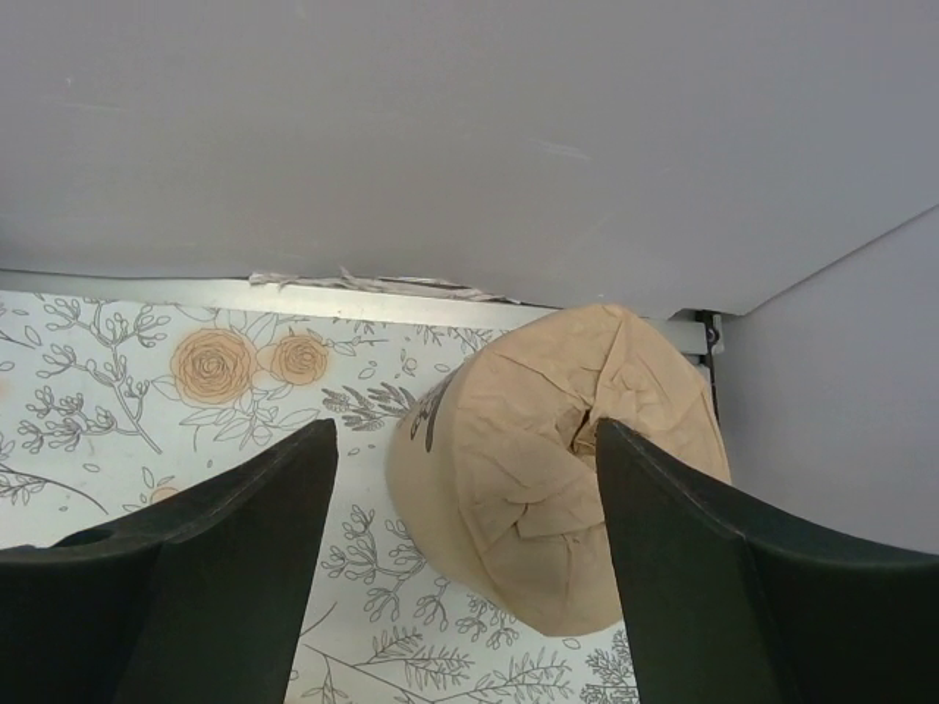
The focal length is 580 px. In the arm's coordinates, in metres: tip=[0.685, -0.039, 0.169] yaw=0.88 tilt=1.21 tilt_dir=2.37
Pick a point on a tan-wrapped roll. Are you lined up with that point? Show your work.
Tan-wrapped roll: at (490, 462)
Where the gripper would land, going straight down: (437, 457)
Gap right in the picture ≈ 0.015 m
Gap up in the picture ≈ -0.003 m
Picture right, in the arm's axes = (cos(yaw), sin(yaw)) = (cos(0.88), sin(0.88)) = (0.637, 0.771)
Picture up, in the arm's axes = (-sin(yaw), cos(yaw)) = (-0.771, 0.637)
Move = gap right × picture right + gap up × picture up = 0.015 × (0.637, 0.771) + (-0.003) × (-0.771, 0.637) = (0.012, 0.010) m
Goal = tip + move = (0.685, -0.039) + (0.012, 0.010) = (0.697, -0.029) m
Distance to move = √(0.012² + 0.010²) = 0.016 m
Lined up (within 0.02 m)? 0.016 < 0.02, so yes
